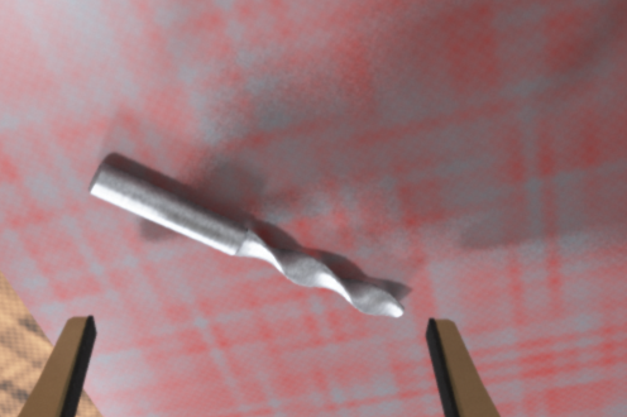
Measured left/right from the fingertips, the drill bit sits 0.5 cm left.
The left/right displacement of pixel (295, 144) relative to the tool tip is 0.6 cm right.
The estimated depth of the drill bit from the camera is 13.2 cm.
